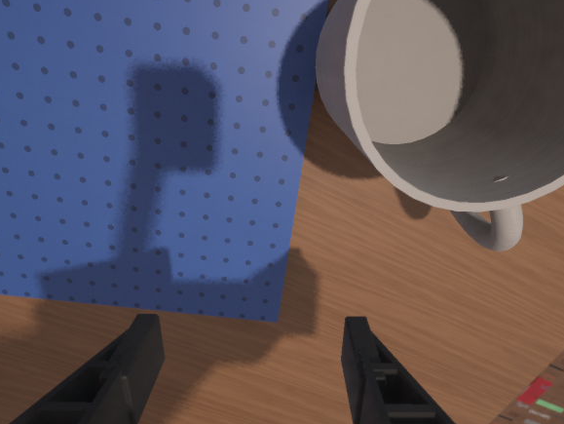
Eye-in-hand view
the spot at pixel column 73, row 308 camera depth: 0.234 m
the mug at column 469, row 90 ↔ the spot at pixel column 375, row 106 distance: 0.047 m
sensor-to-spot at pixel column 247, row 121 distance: 0.185 m
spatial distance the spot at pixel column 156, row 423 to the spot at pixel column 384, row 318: 0.195 m
